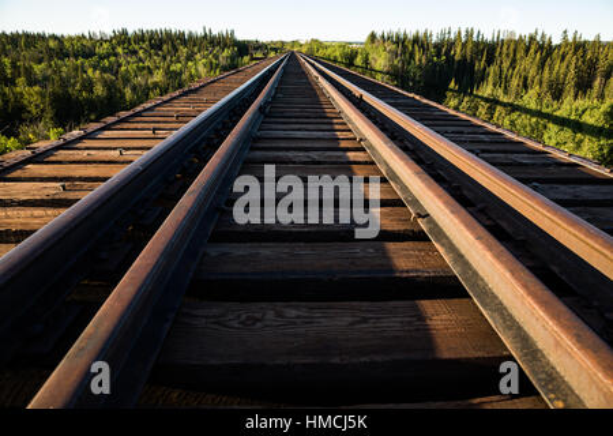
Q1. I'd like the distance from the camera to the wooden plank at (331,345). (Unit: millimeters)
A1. Approx. 818 millimeters.

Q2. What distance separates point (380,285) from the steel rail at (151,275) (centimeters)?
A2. Approx. 58.5 centimeters.

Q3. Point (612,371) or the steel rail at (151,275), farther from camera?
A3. The steel rail at (151,275).

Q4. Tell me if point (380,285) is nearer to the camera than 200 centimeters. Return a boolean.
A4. True

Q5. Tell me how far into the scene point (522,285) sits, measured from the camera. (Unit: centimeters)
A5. Approx. 78.6 centimeters.

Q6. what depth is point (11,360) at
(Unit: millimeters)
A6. Approx. 759 millimeters.

